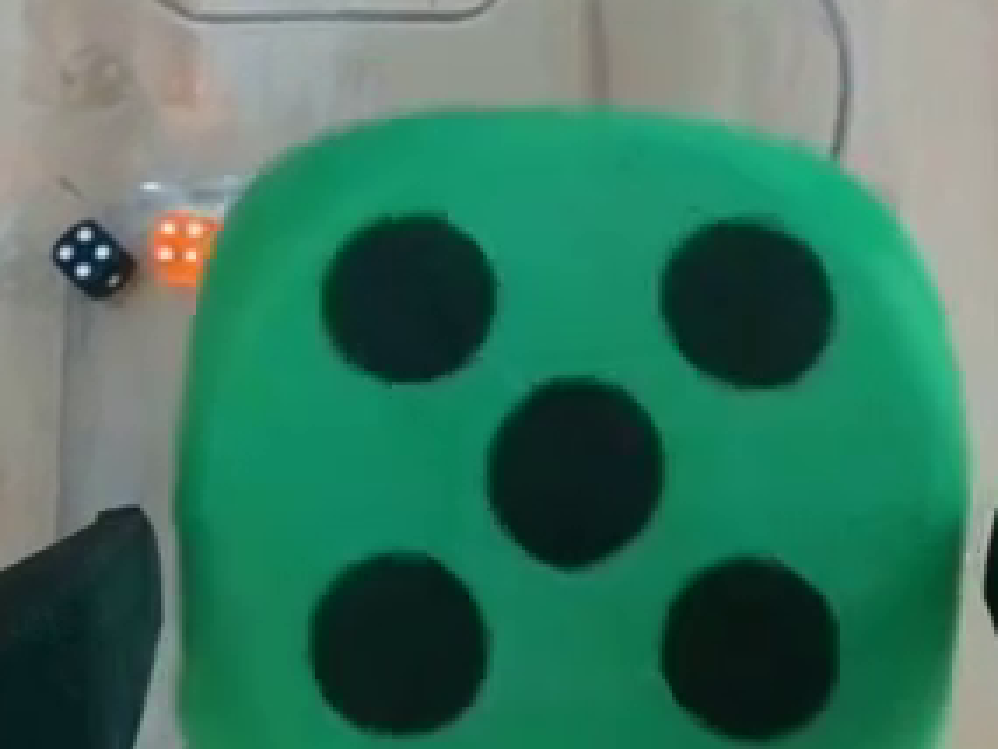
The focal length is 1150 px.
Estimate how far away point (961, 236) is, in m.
0.282
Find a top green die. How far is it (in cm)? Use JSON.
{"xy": [569, 449], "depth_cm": 10.7}
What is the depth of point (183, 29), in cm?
28.7
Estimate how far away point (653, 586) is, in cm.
10.7
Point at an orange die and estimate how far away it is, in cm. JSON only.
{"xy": [180, 225], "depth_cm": 27.8}
